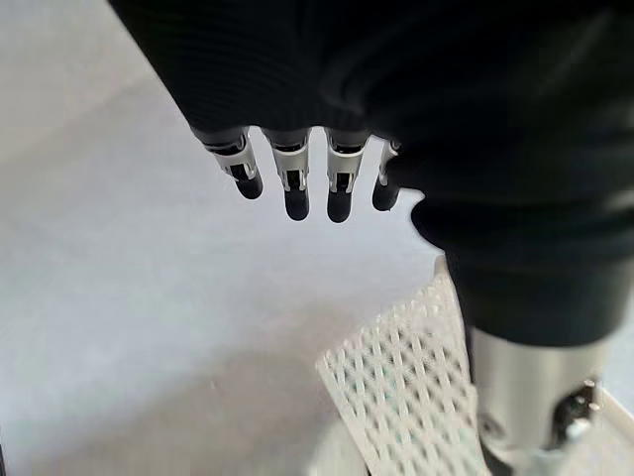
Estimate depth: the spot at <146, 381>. 0.596 metres.
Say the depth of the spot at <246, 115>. 0.067 metres.
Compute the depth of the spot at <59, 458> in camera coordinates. 0.563 metres.
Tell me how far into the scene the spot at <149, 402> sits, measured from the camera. 0.585 metres.
